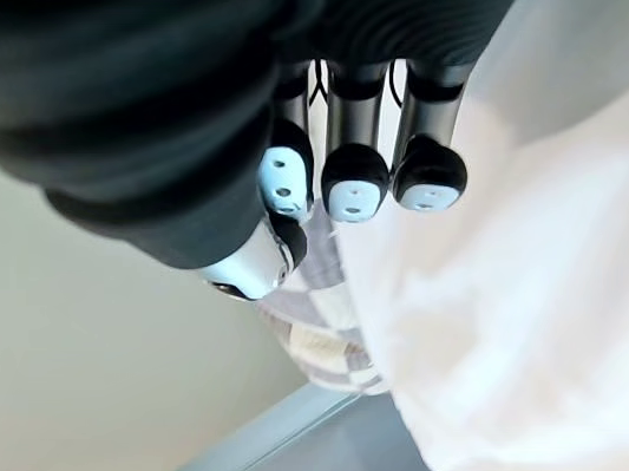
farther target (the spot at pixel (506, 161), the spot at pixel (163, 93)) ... the spot at pixel (506, 161)
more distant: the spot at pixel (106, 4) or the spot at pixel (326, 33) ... the spot at pixel (326, 33)
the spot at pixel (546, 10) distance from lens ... 14 cm
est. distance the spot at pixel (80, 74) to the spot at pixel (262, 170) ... 5 cm
